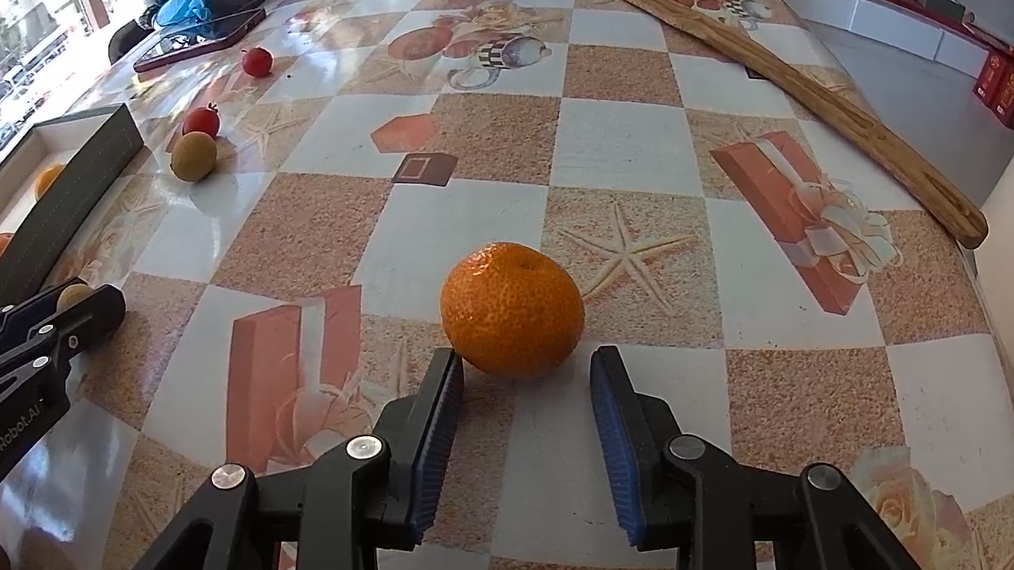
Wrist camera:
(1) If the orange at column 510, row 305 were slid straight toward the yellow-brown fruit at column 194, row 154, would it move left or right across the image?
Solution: left
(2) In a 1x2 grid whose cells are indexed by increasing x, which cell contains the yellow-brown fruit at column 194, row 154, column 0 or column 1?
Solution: column 0
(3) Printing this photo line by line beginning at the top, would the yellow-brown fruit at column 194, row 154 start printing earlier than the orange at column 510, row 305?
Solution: yes
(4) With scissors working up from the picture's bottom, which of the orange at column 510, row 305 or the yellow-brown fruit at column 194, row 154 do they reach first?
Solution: the orange
